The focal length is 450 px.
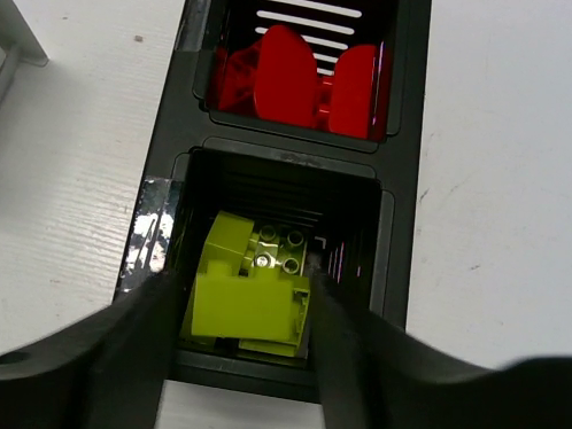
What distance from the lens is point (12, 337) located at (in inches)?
10.35

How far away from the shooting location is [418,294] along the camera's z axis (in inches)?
12.03

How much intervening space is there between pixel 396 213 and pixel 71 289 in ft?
0.686

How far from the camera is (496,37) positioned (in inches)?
14.57

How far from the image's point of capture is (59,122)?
11.89 inches

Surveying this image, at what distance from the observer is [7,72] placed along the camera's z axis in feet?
0.970

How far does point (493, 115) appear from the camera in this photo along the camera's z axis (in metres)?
0.351

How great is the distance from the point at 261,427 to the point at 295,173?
17.0 cm

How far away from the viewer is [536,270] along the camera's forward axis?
0.322 metres

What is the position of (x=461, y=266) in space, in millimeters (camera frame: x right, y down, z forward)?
(120, 36, 315)

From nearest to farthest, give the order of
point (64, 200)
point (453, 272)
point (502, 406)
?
point (502, 406), point (64, 200), point (453, 272)

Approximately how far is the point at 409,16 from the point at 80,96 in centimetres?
22.5

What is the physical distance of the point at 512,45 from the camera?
370 millimetres

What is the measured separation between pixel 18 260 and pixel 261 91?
191mm

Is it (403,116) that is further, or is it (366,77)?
(366,77)

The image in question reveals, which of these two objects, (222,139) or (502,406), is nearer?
(502,406)

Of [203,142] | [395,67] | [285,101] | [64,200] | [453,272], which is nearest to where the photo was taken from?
[203,142]

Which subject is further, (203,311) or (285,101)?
(285,101)

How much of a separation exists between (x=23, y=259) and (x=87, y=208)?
0.051 metres

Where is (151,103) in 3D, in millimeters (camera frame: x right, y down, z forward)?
(-95, -78, 314)

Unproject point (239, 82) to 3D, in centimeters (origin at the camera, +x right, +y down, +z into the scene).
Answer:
(-2.3, -6.4, 22.0)

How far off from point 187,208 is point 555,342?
0.272 m

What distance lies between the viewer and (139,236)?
0.161 m
